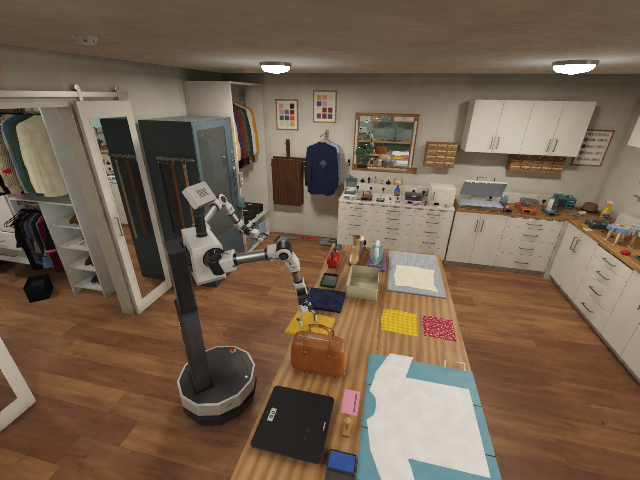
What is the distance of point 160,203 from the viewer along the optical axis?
3439 mm

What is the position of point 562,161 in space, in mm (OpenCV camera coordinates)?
(3042, -985, 3843)

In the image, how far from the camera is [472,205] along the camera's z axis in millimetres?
3928

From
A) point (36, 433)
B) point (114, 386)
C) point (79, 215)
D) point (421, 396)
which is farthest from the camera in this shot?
point (79, 215)

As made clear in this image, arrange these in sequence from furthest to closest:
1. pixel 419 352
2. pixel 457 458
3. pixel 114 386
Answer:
pixel 114 386 → pixel 419 352 → pixel 457 458

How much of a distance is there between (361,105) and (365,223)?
63.92 inches

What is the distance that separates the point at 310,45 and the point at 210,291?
2.885 meters

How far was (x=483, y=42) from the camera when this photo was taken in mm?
1647

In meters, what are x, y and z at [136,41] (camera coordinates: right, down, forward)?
(-1.076, -1.164, 1.796)

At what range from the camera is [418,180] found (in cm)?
446.1

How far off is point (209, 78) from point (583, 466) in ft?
17.577

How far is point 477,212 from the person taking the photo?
154.40 inches

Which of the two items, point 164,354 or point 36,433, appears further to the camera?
point 164,354

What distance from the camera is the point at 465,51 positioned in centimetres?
198.1

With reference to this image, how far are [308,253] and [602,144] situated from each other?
4004 millimetres

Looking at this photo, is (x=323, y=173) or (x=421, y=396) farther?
(x=323, y=173)

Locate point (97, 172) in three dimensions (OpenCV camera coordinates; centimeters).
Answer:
(-192.2, -58.3, 264.6)

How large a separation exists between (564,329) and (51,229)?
553.9 cm

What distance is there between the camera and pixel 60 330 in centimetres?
307.0

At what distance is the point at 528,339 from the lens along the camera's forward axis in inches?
120.12

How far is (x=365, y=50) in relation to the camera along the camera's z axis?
79.05 inches

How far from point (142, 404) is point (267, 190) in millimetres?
3415

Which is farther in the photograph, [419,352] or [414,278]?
[414,278]
